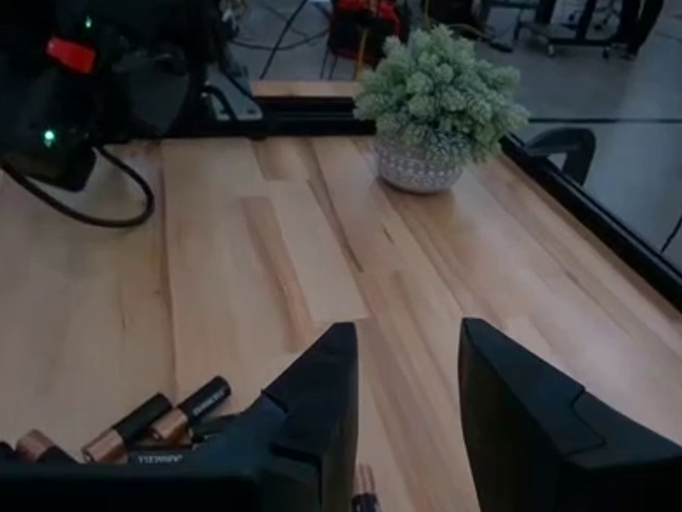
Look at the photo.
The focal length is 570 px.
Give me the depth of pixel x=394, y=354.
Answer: 15 inches.
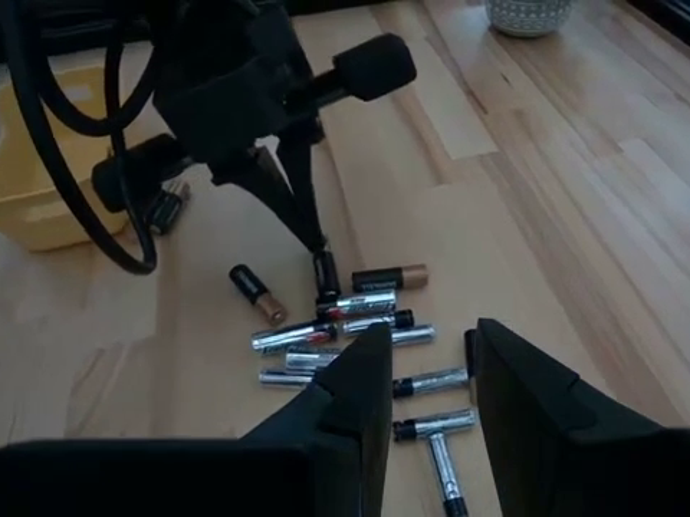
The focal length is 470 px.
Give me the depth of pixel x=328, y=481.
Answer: 2 inches.
